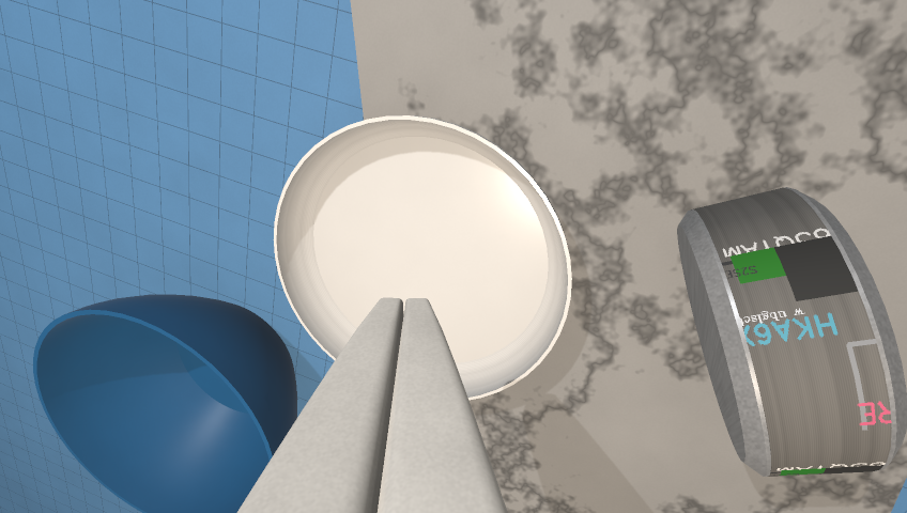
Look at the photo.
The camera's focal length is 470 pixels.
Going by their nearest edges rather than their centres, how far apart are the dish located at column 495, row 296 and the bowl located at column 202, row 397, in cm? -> 2.2
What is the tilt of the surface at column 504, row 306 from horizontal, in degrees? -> 0
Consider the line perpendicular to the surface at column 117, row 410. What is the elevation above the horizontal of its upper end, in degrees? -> 22
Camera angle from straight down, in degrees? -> 28
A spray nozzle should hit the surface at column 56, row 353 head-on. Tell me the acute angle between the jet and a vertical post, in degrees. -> 81
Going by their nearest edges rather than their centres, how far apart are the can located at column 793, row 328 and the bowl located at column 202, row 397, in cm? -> 17.9
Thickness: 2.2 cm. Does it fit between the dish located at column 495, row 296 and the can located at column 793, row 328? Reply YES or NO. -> YES
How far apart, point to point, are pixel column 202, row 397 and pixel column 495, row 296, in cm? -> 20.6
